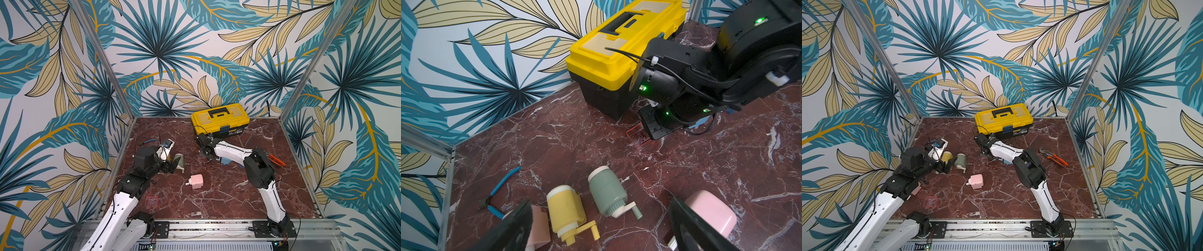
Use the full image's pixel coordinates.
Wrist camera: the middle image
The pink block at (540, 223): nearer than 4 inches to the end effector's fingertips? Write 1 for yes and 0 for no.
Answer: 0
